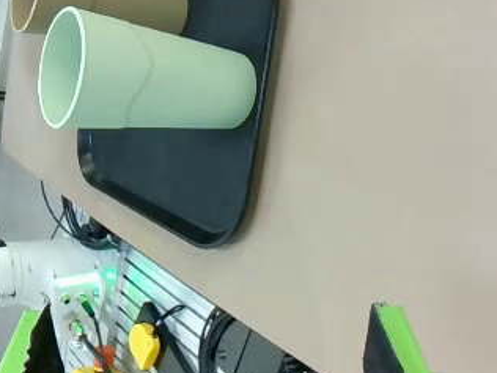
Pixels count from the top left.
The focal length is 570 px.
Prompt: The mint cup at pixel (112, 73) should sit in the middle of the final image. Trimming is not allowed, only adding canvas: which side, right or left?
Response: Left.

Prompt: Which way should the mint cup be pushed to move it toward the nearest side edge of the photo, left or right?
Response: Left.

